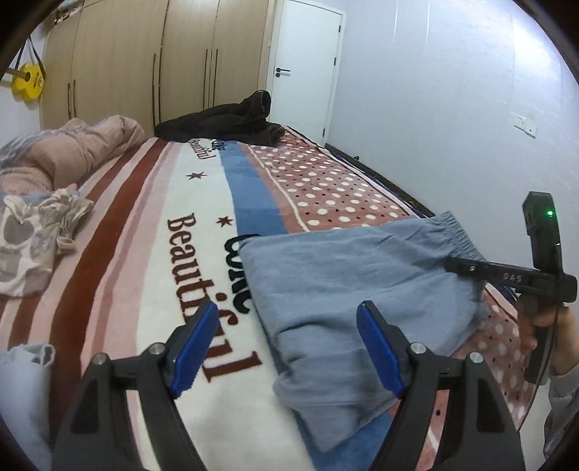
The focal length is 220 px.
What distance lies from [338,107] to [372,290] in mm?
2776

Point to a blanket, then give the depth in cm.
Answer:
(152,261), 27.1 cm

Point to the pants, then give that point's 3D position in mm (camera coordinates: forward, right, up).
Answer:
[344, 283], at (202, 53, -37)

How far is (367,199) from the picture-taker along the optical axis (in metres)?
0.462

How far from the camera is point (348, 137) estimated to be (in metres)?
2.292

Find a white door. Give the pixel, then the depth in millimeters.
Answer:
(308, 65), 1957 millimeters

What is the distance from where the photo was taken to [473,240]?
46.47 inches

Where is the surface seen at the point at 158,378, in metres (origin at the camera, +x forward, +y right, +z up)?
(0.055, -0.043, -0.045)

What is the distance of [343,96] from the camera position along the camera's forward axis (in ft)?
7.087

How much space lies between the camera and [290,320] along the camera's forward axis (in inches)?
6.44

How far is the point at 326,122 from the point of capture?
8.363ft

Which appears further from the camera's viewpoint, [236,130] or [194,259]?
[236,130]

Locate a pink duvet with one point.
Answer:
(68, 148)

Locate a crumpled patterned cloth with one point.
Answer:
[32,236]

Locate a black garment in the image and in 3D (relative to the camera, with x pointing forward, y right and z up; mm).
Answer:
[224, 123], at (753, -245, 473)

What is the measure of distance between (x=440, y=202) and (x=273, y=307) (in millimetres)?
1756

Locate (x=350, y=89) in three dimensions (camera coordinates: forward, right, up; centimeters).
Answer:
(201.7, 71.5, 176.7)

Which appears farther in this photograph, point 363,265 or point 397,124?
point 397,124

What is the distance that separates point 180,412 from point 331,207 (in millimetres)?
398

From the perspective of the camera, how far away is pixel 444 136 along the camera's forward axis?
1.214m

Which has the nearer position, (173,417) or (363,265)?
(173,417)

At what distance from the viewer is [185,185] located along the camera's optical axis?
1.489 feet

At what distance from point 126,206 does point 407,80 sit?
7.012ft
